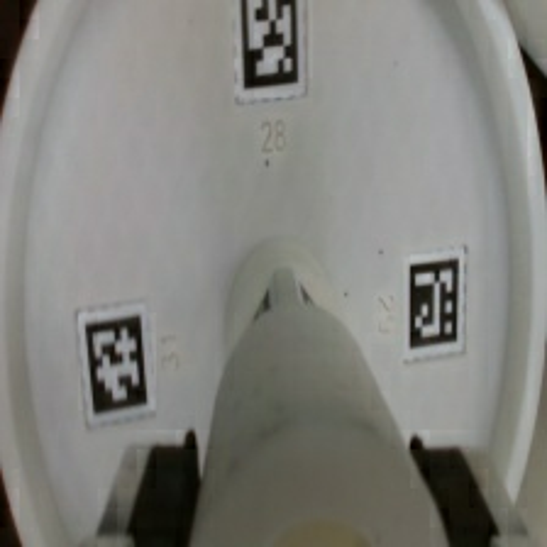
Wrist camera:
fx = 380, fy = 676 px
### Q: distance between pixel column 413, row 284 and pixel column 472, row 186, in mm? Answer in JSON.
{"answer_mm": 31}

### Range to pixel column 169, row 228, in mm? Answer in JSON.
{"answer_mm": 143}

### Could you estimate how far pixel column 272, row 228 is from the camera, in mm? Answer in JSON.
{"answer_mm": 147}

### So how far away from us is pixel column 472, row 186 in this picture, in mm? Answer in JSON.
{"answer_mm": 152}

